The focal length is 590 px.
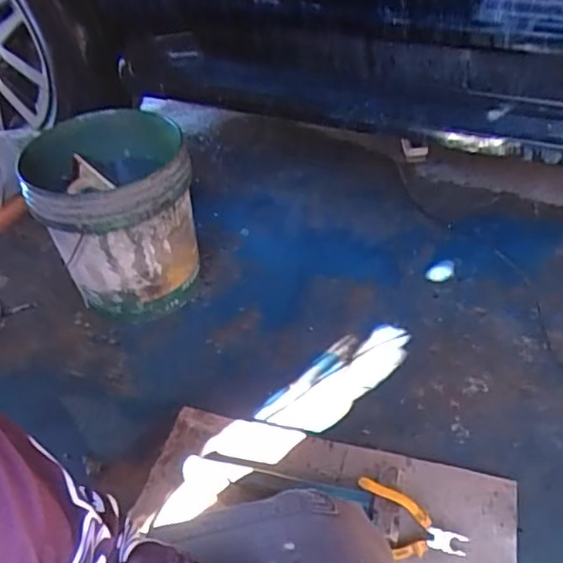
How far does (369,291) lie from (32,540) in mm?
968

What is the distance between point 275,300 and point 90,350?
0.377 meters

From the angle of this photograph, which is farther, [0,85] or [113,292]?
[0,85]

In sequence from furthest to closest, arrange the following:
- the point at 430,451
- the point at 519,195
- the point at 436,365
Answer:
1. the point at 519,195
2. the point at 436,365
3. the point at 430,451

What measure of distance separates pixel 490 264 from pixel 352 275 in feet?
0.992

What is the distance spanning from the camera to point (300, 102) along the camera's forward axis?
1100 millimetres

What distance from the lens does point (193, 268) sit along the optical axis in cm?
120.3

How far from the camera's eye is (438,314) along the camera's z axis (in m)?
1.175

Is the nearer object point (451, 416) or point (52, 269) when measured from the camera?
point (451, 416)

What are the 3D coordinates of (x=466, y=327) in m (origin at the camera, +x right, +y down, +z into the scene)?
(0.358, 0.089, 1.145)

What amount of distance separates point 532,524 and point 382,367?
1.124 feet

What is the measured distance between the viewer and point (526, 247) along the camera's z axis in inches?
54.19

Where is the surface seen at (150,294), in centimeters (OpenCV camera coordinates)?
(-25.1, 2.6, 113.8)

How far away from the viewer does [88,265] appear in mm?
1073

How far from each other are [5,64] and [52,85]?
0.531ft

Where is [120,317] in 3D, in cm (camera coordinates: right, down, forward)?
(-32.4, 7.2, 119.6)

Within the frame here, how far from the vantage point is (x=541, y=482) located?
2.952 feet

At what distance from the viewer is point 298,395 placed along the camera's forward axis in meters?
1.043

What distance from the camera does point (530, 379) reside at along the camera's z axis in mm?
1049

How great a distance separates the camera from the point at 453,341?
112.2 centimetres

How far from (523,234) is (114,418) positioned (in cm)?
99.9

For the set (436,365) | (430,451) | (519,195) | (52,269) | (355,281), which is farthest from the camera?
(519,195)

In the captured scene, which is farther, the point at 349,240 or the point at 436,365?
the point at 349,240
